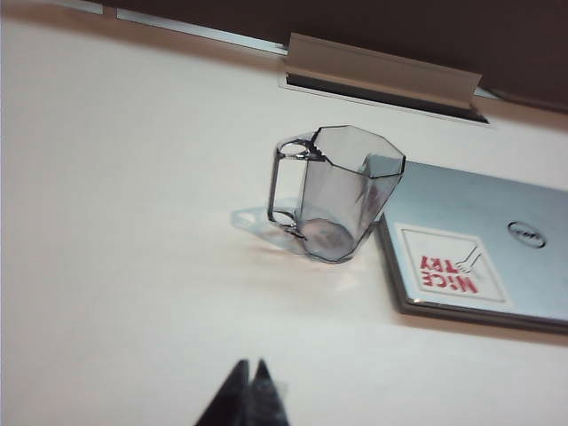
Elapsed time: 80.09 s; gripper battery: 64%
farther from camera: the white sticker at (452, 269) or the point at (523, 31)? The point at (523, 31).
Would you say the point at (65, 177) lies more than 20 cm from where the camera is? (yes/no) Yes.
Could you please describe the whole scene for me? A pale tabletop holds a clear, faceted mug standing beside a closed silver laptop with a sticker on its lid. Behind them, near the far edge of the table, is a long, narrow panel, and the area beyond is dark. A dark, blurry shape, likely part of the gripper, pokes in at the bottom of the view.
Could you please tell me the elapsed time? 80.09 s
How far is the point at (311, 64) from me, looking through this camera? 73.8 cm.
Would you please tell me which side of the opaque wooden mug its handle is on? It's on the left, but the mug is see-through, not wooden.
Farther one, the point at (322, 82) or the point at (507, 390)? The point at (322, 82).
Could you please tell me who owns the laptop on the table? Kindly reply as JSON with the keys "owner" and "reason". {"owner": null, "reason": "Sorry, I can't tell who owns it from the photo."}
